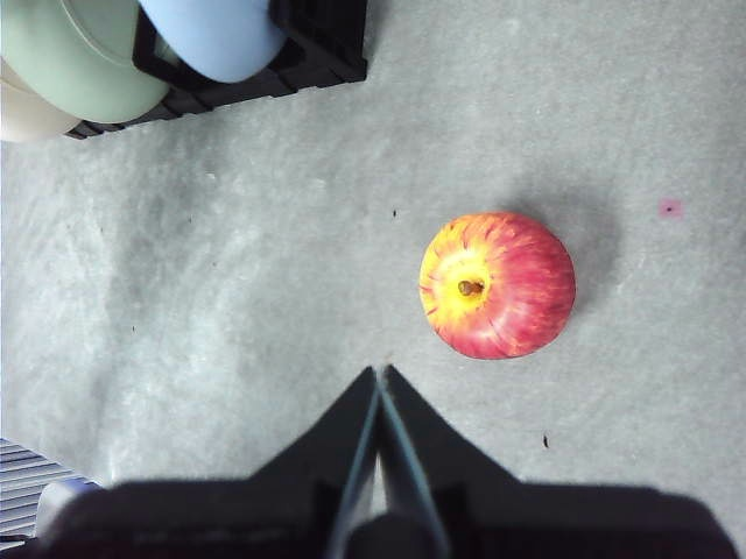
Q: how far are the fingertips from the apple? (Unit: inches) Return JSON.
Answer: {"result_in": 4.6}
For alignment with the blue plate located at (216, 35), is a rightward move of the end effector required? Return JSON.
Answer: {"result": false}
In the gripper's camera frame: up or down to point at the blue plate? Return JSON.
Answer: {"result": "up"}
